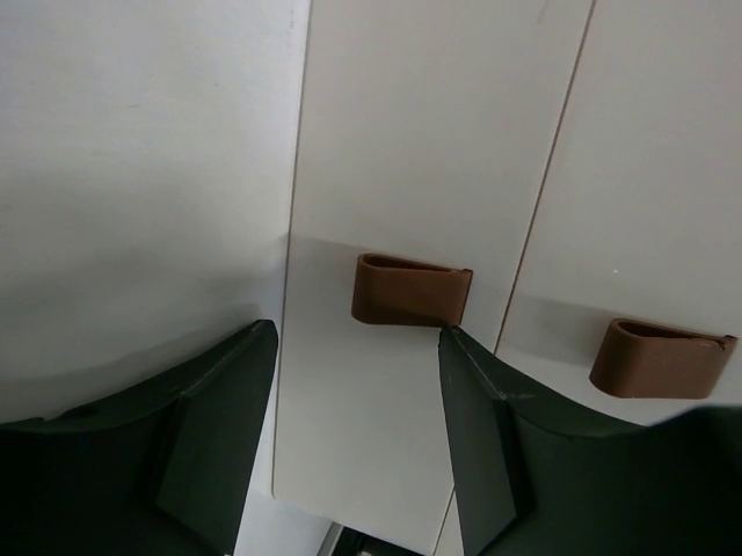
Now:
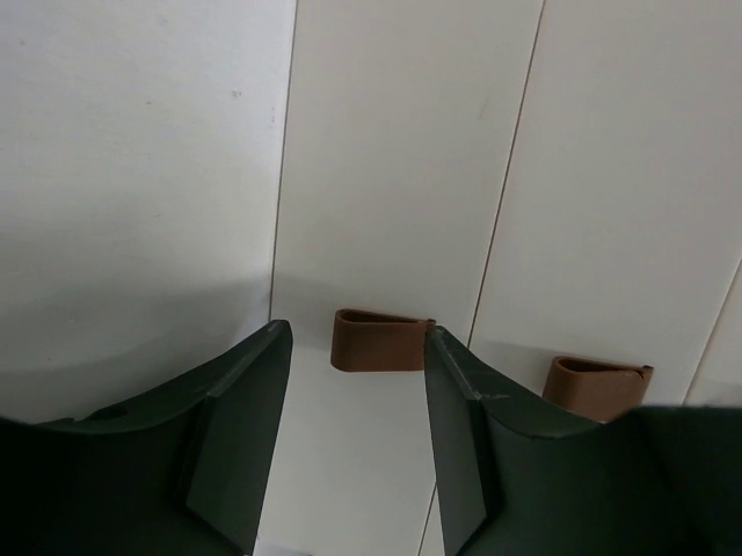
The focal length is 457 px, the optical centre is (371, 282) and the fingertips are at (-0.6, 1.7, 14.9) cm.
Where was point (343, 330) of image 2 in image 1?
[366, 276]
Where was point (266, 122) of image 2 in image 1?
[283, 25]
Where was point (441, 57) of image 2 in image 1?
out of view
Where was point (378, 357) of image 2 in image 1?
[405, 308]
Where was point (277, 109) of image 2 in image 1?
[298, 13]
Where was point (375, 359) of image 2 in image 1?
[401, 311]
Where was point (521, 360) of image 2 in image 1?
[572, 321]
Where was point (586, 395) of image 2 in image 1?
[650, 364]
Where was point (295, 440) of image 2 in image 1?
[313, 394]
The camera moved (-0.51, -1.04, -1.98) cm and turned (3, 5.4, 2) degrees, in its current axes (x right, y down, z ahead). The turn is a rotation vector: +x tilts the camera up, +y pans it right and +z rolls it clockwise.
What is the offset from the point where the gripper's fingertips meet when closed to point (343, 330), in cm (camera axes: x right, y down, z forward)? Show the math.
In image 1: (366, 276)
Lens distortion: small
With the camera's turn undone = (366, 276) rotated by (-3, -5.4, -2) degrees = (323, 301)
Disparity in y = 301 - 330 = -29 px
Pixels from centre = 301 - 282 = 19 px
Depth = (focal length × move down - pixels from centre × move ahead) / disparity = (457 × (-1.04) - 19 × (-1.98)) / (-29) = (-475.28 - (-37.62)) / (-29) = -437.66 / (-29) = 15.1 cm
Right of the camera = (x - centre x) × depth / focal length = (343 - 371) × 15.1 / 457 = -0.9 cm
Down from the camera = (y - centre y) × depth / focal length = (330 - 282) × 15.1 / 457 = 1.6 cm
From the fingertips = (right, down, depth) - fingertips = (-0.9, 1.6, 15.1) - (-0.6, 1.7, 14.9) = (-0.3, -0.1, 0.2) cm
If I closed now, would that point be between the fingertips? yes
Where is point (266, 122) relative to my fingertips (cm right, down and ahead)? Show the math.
In image 1: (283, 25)
Lens distortion: small
With the camera's turn undone = (283, 25) rotated by (-3, -5.4, -2) degrees = (232, 54)
Disparity in y = 54 - 122 = -68 px
Pixels from centre = 54 - 282 = -228 px
Depth = (focal length × move down - pixels from centre × move ahead) / disparity = (457 × (-1.04) - (-228) × (-1.98)) / (-68) = (-475.28 - 451.44) / (-68) = -926.72 / (-68) = 13.6 cm
Right of the camera = (x - centre x) × depth / focal length = (266 - 371) × 13.6 / 457 = -3.1 cm
Down from the camera = (y - centre y) × depth / focal length = (122 - 282) × 13.6 / 457 = -4.8 cm
From the fingertips = (right, down, depth) - fingertips = (-3.1, -4.8, 13.6) - (-0.6, 1.7, 14.9) = (-2.5, -6.5, -1.3) cm
If I closed now, would that point be between the fingertips? no
